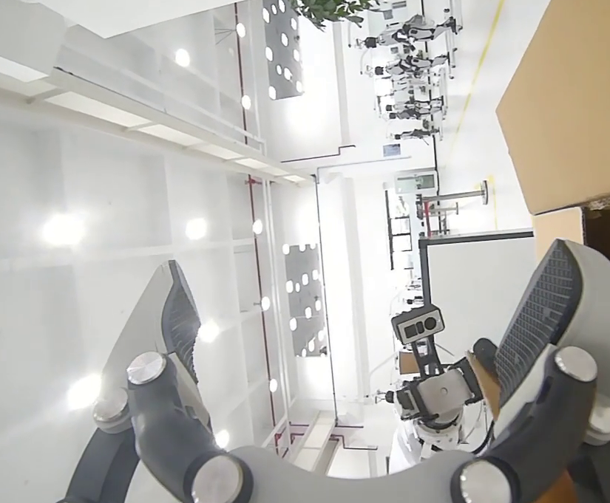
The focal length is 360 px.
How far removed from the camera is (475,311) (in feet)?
2.991

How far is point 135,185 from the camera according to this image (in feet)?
16.524

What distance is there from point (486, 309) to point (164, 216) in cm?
516.0

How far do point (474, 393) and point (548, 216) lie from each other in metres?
0.226

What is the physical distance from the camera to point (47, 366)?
4.305 m

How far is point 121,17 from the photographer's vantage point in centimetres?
346.1

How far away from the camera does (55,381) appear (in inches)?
172.47

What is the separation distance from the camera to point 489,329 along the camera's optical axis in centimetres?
90.3

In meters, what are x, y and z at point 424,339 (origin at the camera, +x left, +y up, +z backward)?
(-0.161, -0.129, -0.487)

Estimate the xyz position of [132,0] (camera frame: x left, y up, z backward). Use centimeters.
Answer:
(158.1, 223.8, -319.8)

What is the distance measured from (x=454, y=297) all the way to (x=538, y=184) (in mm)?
665

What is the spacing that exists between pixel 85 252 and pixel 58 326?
85.3 centimetres

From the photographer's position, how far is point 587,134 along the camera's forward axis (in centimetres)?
20.0

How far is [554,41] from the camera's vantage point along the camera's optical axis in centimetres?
19.8

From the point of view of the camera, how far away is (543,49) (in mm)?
216

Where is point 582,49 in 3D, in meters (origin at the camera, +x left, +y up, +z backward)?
(-0.155, 0.112, -0.172)
